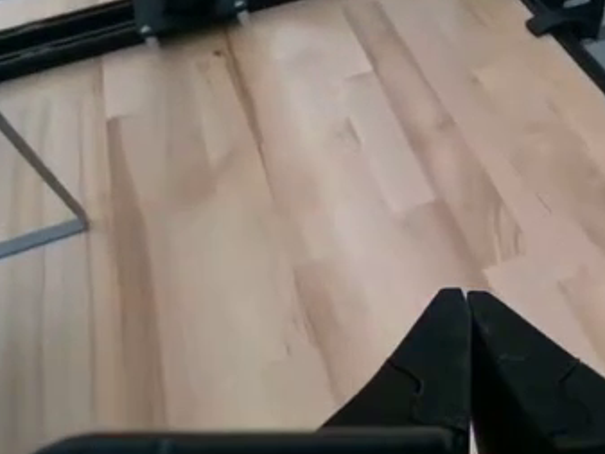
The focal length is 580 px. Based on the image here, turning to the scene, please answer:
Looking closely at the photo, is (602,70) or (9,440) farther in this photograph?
(602,70)

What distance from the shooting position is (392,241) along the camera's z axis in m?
0.475

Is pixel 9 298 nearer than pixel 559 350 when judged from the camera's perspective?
No

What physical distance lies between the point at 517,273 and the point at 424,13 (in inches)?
14.13

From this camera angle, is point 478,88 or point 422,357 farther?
point 478,88

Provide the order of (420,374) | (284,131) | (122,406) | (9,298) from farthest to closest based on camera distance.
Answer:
(284,131), (9,298), (122,406), (420,374)

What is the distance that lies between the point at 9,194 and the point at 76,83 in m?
0.159

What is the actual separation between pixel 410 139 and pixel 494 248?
144mm

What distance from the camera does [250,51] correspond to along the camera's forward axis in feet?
2.192

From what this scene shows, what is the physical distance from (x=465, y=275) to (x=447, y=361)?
38.4cm

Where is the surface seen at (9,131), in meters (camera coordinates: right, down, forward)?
(-0.208, -0.069, 0.467)

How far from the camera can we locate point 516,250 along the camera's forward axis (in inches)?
17.46

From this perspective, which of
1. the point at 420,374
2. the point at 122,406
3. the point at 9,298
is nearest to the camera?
the point at 420,374

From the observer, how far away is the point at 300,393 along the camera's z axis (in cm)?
41.7

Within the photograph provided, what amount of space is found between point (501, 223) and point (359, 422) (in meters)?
0.432

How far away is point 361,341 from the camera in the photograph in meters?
0.429

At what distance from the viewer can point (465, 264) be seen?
446 mm

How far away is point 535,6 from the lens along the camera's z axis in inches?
24.46

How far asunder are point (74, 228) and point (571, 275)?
42.7 centimetres

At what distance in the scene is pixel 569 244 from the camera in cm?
43.4

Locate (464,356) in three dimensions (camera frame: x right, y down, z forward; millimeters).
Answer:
(22, 17, 76)

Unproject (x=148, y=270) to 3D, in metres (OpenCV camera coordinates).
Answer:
(-0.124, 0.036, 0.513)

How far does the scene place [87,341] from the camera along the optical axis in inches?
19.04
